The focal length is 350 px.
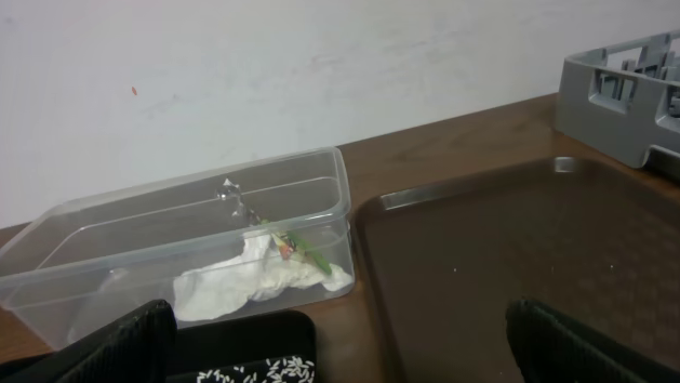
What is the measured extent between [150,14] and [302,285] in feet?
1.45

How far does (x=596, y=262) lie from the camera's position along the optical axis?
0.30 m

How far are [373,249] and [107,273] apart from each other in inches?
9.49

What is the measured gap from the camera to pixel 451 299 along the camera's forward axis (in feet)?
0.98

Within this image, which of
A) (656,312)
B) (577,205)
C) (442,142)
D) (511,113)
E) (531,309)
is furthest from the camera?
(511,113)

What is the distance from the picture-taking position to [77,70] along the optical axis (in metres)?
0.51

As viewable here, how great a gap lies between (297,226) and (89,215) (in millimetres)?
283

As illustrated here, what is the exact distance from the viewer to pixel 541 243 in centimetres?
33.2

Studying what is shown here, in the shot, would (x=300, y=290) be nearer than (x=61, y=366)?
No

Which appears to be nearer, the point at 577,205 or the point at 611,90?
the point at 577,205

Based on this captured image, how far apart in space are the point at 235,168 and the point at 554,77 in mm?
592

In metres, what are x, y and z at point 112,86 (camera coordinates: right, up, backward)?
(-0.342, 0.159, -0.526)

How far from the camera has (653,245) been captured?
1.001 ft

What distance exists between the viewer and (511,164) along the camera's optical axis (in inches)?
18.29

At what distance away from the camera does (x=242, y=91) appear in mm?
559

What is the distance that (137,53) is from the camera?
51.2 centimetres

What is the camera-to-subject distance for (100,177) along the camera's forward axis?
0.59m

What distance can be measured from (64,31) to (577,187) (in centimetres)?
69.5

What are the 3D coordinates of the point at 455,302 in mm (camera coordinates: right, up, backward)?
(97, -93, -294)

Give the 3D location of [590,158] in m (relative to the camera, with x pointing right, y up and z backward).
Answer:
(0.319, 0.042, -0.441)

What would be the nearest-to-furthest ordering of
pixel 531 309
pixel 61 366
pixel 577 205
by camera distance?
pixel 61 366
pixel 531 309
pixel 577 205

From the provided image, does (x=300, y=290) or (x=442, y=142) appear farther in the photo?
(x=442, y=142)

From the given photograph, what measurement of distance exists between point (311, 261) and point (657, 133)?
38.9cm
